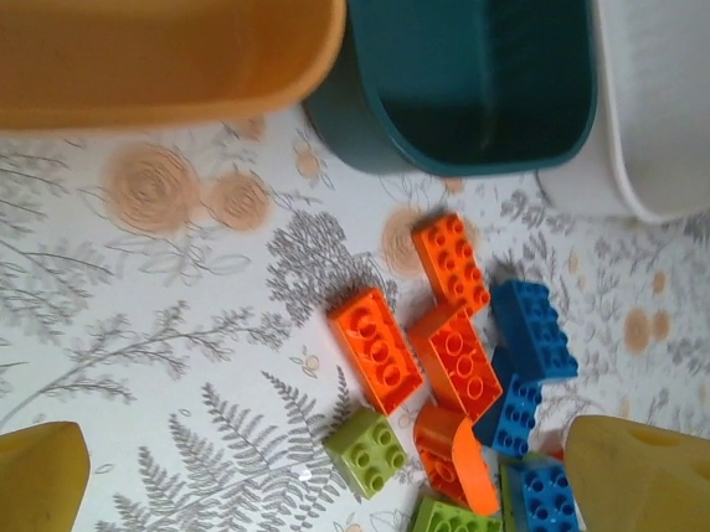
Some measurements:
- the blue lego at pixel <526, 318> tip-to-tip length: 6.4 cm
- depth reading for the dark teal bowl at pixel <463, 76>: 30.3 cm
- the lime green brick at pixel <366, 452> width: 3.4 cm
